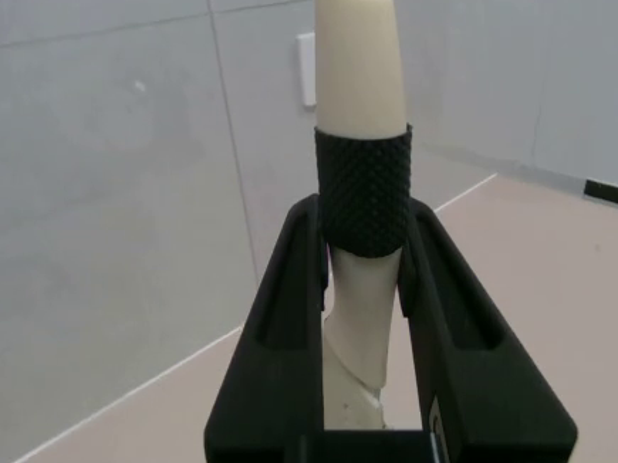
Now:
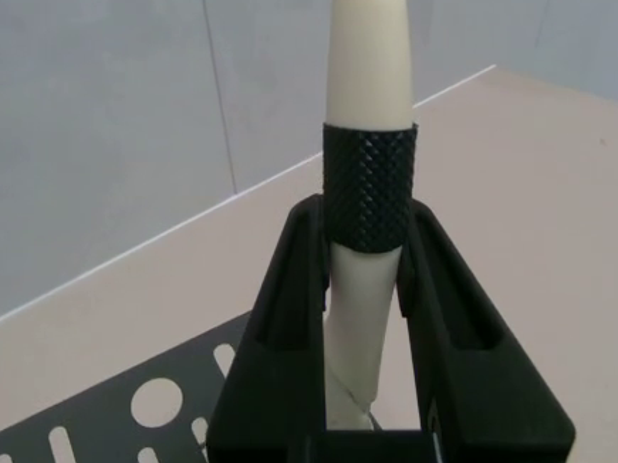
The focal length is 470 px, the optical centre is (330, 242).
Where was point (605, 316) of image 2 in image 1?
[608, 419]
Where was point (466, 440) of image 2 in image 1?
on the gripper
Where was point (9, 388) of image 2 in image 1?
out of view
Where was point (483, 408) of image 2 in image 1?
on the gripper
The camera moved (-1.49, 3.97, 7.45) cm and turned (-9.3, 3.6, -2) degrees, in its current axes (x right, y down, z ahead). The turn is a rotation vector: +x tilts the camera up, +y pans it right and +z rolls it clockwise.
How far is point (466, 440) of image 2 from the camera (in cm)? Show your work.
In image 1: it moves with the camera, so can't triangulate
Estimated depth ≈ 6.4 cm
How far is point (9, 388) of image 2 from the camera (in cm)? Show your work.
In image 1: out of view, so can't triangulate
Estimated depth ≈ 39.3 cm
